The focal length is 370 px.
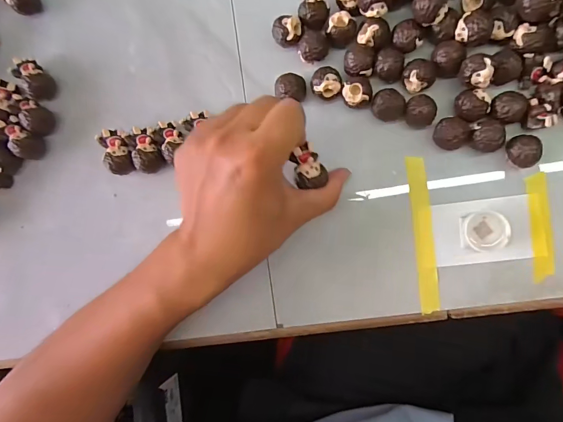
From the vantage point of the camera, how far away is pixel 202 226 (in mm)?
254

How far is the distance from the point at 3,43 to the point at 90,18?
0.289 feet

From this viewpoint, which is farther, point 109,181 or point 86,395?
point 109,181

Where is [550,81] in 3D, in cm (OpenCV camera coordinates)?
(20.6, -10.0, 27.7)

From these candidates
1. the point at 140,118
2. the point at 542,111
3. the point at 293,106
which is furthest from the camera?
the point at 140,118

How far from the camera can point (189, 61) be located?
0.338 m

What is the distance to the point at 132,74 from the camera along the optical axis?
34.2cm

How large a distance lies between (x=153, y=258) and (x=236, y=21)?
0.713 ft

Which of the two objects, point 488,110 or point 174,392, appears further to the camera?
point 174,392

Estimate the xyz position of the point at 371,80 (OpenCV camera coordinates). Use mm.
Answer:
(74, -107, 301)

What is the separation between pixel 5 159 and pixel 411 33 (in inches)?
14.38

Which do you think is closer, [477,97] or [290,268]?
[477,97]

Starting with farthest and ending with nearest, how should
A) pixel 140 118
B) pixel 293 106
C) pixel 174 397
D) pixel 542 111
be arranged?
1. pixel 174 397
2. pixel 140 118
3. pixel 542 111
4. pixel 293 106

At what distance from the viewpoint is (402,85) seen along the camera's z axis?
0.977 feet

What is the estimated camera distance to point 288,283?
0.326 metres

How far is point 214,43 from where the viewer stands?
333 millimetres

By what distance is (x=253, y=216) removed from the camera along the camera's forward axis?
9.30 inches

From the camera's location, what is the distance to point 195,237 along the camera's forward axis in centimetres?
25.5

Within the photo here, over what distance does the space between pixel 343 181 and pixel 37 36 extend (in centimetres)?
31.3

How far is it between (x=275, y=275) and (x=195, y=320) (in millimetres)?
75

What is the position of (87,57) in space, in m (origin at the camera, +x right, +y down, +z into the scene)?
(-0.179, -0.142, 0.346)

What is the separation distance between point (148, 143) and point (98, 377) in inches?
7.21

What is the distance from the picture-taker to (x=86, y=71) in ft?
1.137
